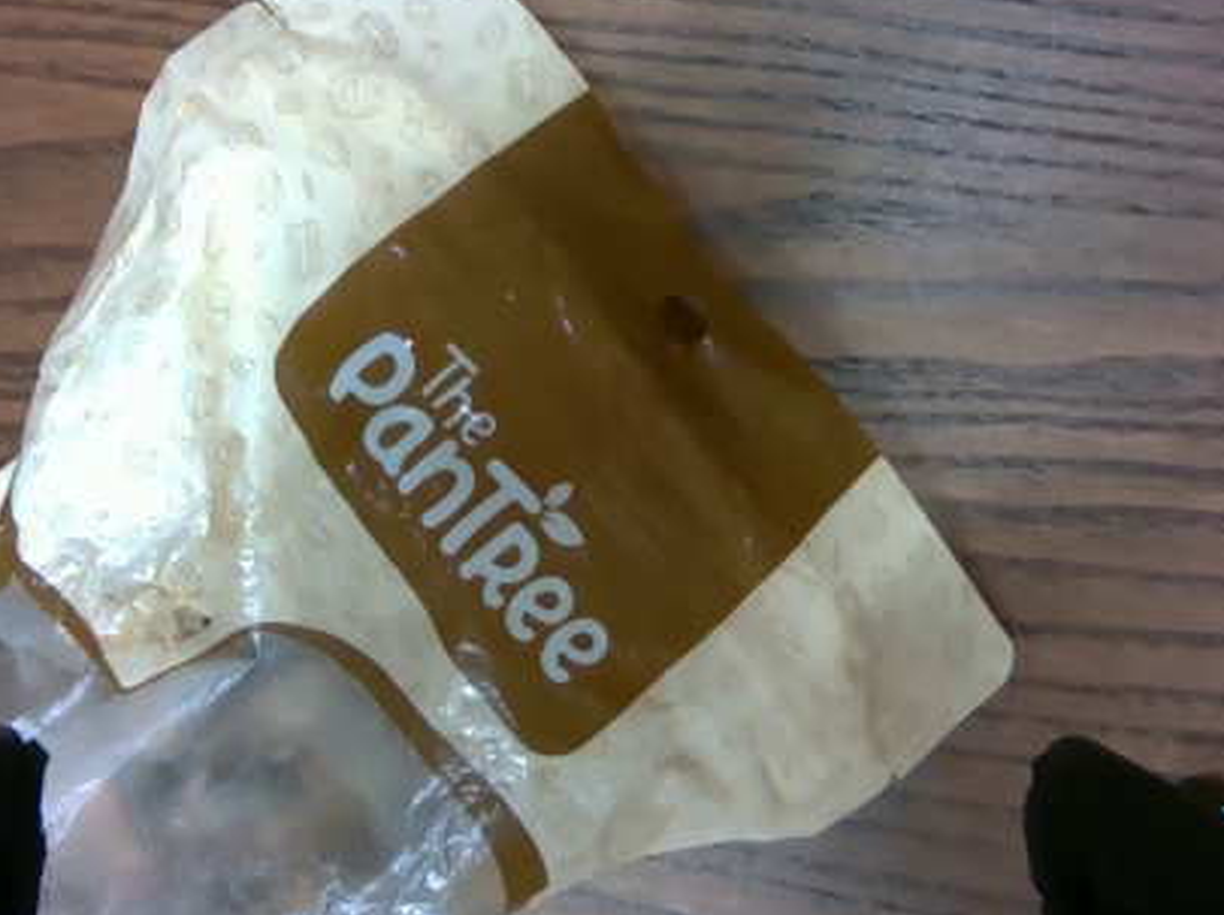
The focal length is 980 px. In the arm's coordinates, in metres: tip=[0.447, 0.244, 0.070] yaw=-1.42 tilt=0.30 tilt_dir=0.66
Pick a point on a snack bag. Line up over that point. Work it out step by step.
Snack bag: at (451, 593)
Where the gripper would land: (605, 627)
Gap right in the image ≈ -0.020 m
Gap up in the image ≈ 0.005 m
Image right, in the arm's axes = (cos(yaw), sin(yaw)) = (cos(-1.42), sin(-1.42)) = (0.150, -0.989)
Image up, in the arm's axes = (-sin(yaw), cos(yaw)) = (0.989, 0.150)
Move = gap right × image right + gap up × image up = -0.020 × (0.150, -0.989) + 0.005 × (0.989, 0.150) = (0.002, 0.021) m
New position = tip + move = (0.447, 0.244) + (0.002, 0.021) = (0.449, 0.265) m
Distance to move = √(0.002² + 0.021²) = 0.021 m
Lined up before moving (within 0.02 m)? 0.021 ≥ 0.02, so no
